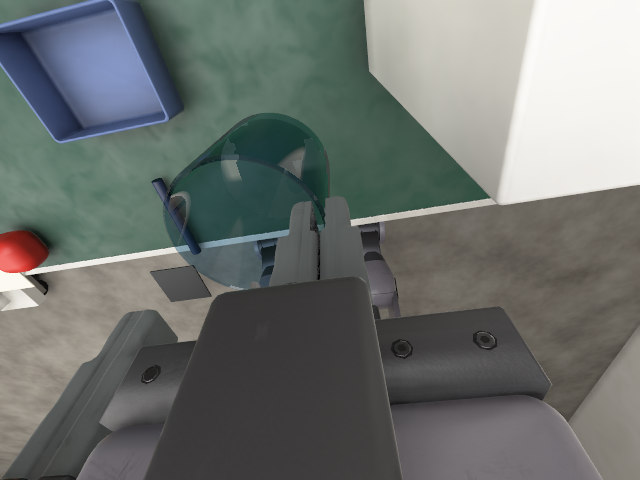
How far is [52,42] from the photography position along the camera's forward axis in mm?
292

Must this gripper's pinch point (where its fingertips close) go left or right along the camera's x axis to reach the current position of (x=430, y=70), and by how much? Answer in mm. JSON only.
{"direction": "right", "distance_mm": 44}

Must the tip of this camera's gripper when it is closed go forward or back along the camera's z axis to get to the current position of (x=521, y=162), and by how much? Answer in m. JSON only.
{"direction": "back", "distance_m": 0.083}

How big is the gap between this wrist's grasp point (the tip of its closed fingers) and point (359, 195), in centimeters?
24.7

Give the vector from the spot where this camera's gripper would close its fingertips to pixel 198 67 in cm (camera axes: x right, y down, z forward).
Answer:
(-12.8, -17.0, 14.8)

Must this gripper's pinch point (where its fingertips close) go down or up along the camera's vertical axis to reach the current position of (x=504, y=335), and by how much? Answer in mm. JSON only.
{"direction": "down", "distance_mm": 31}

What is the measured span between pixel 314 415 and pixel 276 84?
34.0 cm

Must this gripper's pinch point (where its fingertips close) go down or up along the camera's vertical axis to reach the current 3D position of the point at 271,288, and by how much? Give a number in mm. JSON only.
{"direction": "down", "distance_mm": 20}

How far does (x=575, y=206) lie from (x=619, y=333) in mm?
1258

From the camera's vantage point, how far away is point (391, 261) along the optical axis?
158.5 cm

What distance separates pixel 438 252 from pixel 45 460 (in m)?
1.612

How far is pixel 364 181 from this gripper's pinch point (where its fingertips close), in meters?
0.241

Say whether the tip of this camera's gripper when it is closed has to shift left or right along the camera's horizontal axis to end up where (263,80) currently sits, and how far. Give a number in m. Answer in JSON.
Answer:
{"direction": "left", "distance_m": 0.062}

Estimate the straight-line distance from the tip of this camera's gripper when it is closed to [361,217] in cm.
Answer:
26.5

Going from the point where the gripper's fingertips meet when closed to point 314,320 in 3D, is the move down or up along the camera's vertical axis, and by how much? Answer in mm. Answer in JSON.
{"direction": "down", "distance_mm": 23}

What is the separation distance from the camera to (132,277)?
1662mm

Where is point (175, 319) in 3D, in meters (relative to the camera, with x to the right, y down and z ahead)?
(-0.929, 0.511, 1.884)

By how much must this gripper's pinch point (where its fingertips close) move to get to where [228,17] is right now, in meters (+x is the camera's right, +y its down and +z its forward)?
(-0.089, -0.203, 0.123)

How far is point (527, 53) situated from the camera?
0.204ft

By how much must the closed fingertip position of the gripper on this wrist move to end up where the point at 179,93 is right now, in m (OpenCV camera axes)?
(-0.155, -0.150, 0.163)
